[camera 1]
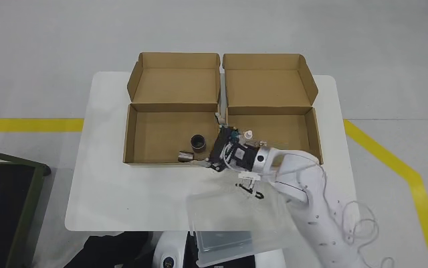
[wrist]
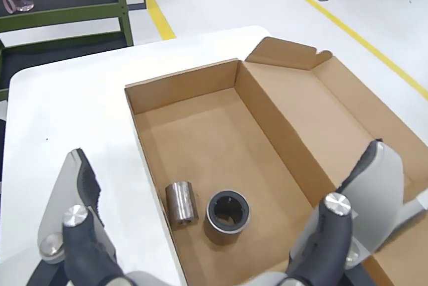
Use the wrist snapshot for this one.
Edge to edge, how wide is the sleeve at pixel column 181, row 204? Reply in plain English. Approximately 3.7 cm.
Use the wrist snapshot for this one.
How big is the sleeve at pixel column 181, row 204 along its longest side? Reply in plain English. I'd put the sleeve at pixel column 181, row 204 at 5.6 cm.
